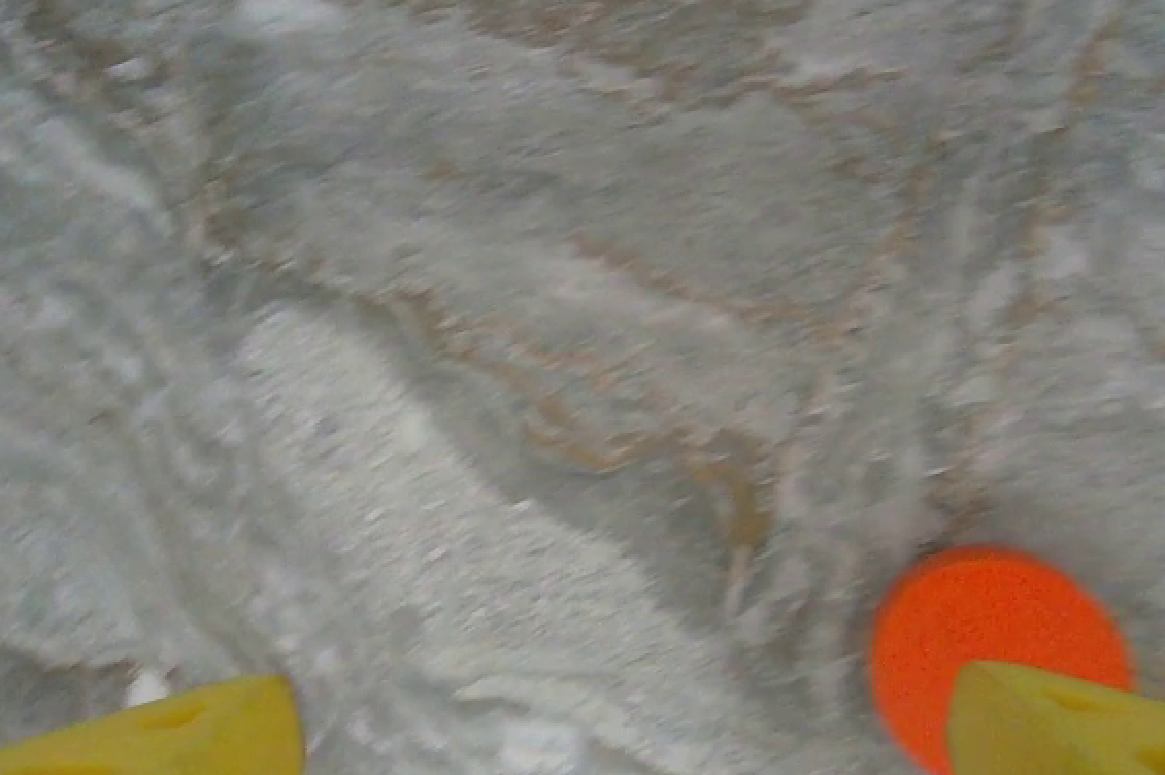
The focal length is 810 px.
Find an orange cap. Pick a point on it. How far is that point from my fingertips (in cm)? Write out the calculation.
Where the fingertips would meet: pixel (624, 707), depth ≈ 9.3 cm
Orange cap: pixel (974, 633), depth ≈ 16.9 cm
Forward = object depth - fingertip depth = 16.9 - 9.3 = 7.6 cm
Right of the fingertips ≈ 7.5 cm
Down from the fingertips ≈ 1.4 cm
Total distance = √(forward² + right² + down²) = √(7.6² + 7.5² + 1.4²) = 10.8 cm
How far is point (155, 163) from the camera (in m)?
0.259
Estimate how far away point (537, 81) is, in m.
0.220
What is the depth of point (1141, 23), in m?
0.178
